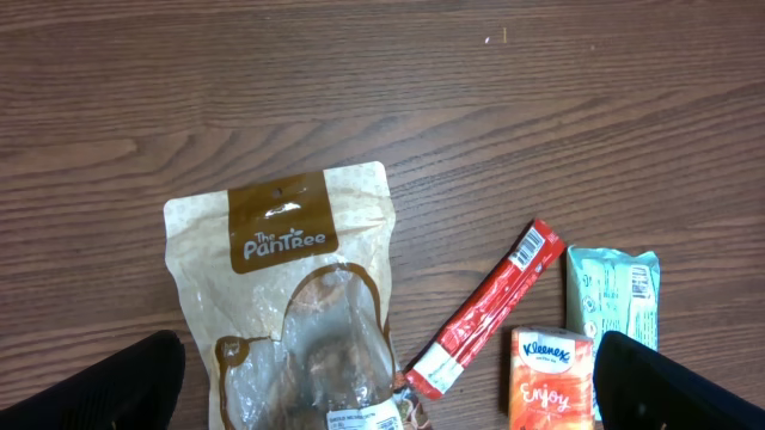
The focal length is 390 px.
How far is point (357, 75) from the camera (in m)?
0.299
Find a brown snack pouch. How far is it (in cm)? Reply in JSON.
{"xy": [277, 262], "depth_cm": 25.2}
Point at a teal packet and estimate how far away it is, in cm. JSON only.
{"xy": [612, 292], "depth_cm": 29.4}
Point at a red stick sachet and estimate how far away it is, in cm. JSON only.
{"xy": [466, 333], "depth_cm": 28.6}
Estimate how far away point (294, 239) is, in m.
0.259
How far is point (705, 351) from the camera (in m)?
0.326
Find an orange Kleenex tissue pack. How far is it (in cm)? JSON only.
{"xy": [551, 362], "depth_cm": 26.8}
